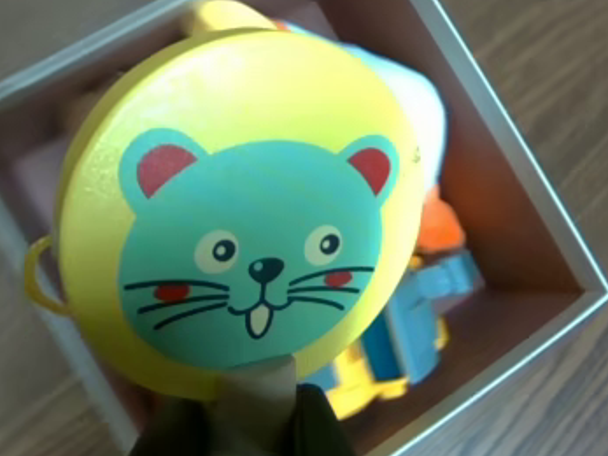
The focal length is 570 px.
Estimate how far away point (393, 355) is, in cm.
22.2
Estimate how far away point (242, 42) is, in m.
0.066
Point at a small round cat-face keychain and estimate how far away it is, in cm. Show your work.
Location: (232, 239)
Edges: (121, 370), (347, 54)
Size in pixels = sqrt((347 - 121)**2 + (370 - 54)**2) = 388 px
Actual size ~ 5.1 cm
Distance from the camera = focal length * actual size / size in pixels = 570 * 5.1 / 388 = 7.5 cm
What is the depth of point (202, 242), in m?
0.072
